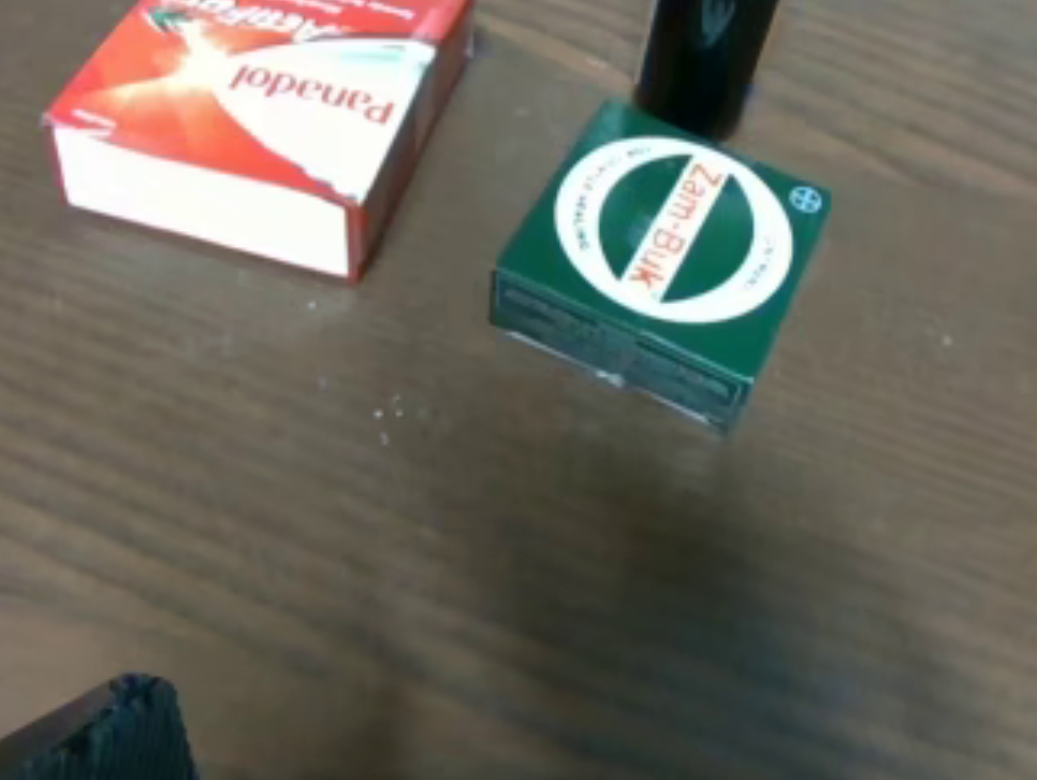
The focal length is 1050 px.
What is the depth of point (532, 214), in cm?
23.9
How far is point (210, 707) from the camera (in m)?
0.188
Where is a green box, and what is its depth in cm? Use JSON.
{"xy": [655, 259], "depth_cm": 23.7}
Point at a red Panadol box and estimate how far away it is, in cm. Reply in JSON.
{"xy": [246, 111], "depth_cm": 23.4}
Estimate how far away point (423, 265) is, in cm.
25.4
